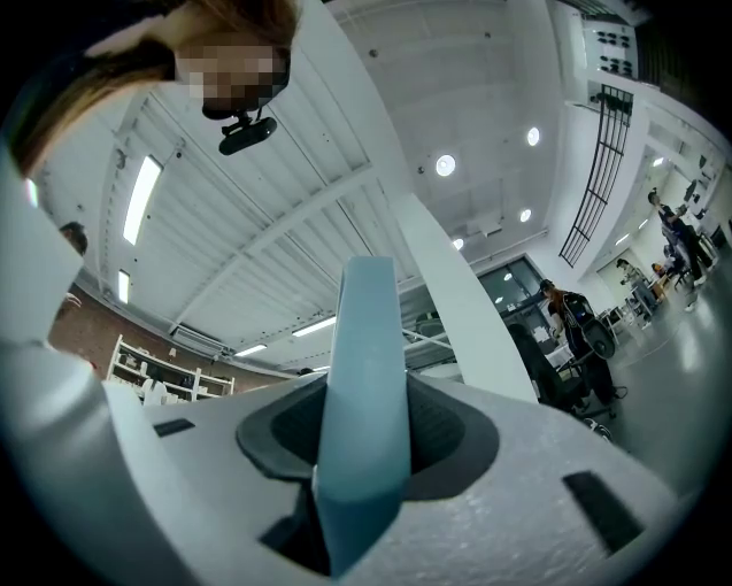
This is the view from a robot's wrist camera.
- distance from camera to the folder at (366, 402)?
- That's 0.08 m.
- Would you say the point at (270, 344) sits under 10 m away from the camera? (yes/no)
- Yes
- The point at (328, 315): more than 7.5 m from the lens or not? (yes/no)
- No
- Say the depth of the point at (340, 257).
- It's about 2.36 m away.
